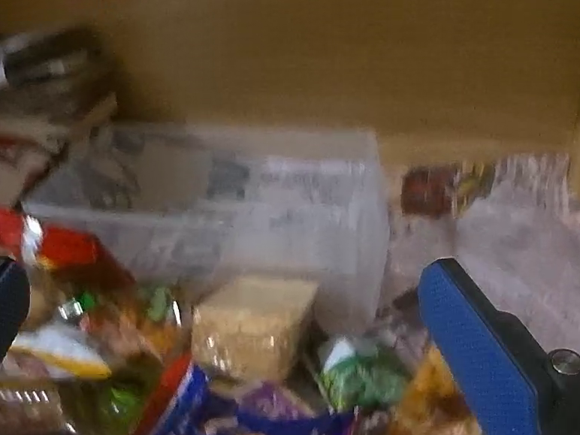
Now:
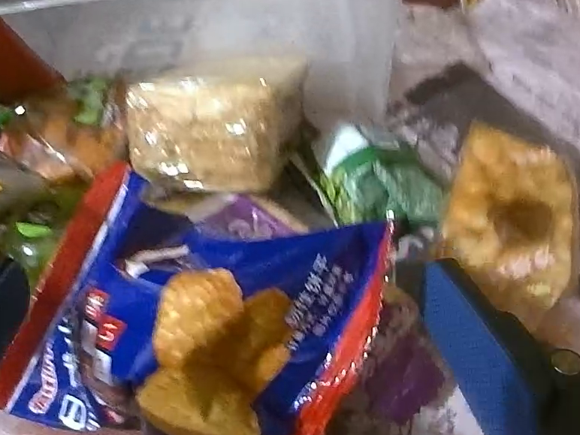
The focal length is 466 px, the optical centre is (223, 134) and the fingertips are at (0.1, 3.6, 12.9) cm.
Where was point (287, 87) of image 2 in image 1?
[304, 314]
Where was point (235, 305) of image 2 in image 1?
out of view
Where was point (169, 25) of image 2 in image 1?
[211, 228]
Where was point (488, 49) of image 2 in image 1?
[465, 259]
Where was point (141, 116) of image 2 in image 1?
[203, 328]
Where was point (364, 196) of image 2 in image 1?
[349, 388]
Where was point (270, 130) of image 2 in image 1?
[290, 344]
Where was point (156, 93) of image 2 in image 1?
[215, 313]
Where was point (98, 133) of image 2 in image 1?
[163, 325]
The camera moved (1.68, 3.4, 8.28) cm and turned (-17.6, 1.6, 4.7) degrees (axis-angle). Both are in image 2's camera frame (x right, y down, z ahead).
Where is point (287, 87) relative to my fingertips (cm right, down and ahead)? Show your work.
In image 1: (304, 314)
Lens distortion: too large to triangulate
Depth: about 16.4 cm
Right of the camera = (x - centre x) * depth / focal length = (287 - 223) * 16.4 / 466 = 2.3 cm
Down from the camera = (y - centre y) * depth / focal length = (87 - 134) * 16.4 / 466 = -1.7 cm
Offset = (right, down, depth) - fingertips = (2.3, -1.7, 16.4) - (0.1, 3.6, 12.9) = (2.2, -5.3, 3.5) cm
Is that point where the fingertips would close? no
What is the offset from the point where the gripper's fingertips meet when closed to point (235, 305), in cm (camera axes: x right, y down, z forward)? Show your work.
In image 1: out of view, so can't triangulate
Depth: about 9.0 cm
Right of the camera: about 0.3 cm
Down from the camera: about 3.5 cm
Offset = (right, down, depth) - fingertips = (0.3, 3.5, 9.0) - (0.1, 3.6, 12.9) = (0.2, -0.1, -3.9) cm
Is that point where the fingertips would close? maybe
